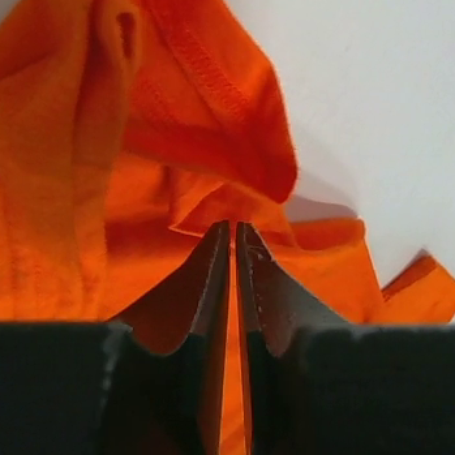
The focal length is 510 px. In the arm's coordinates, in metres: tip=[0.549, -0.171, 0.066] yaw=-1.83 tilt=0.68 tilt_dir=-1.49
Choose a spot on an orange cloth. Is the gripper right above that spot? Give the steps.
Orange cloth: pixel (116, 123)
Going straight down, the gripper lands at: (180, 184)
Gap right in the picture ≈ -0.025 m
Gap up in the picture ≈ 0.044 m
Picture right, in the arm's axes = (cos(yaw), sin(yaw)) = (cos(-1.83), sin(-1.83)) = (-0.256, -0.967)
Picture up, in the arm's axes = (-sin(yaw), cos(yaw)) = (0.967, -0.256)
Move = gap right × picture right + gap up × picture up = -0.025 × (-0.256, -0.967) + 0.044 × (0.967, -0.256) = (0.049, 0.013) m
New position = tip + move = (0.549, -0.171) + (0.049, 0.013) = (0.598, -0.158) m
Distance to move = √(0.049² + 0.013²) = 0.051 m
Lined up (within 0.02 m)? 0.051 ≥ 0.02, so no
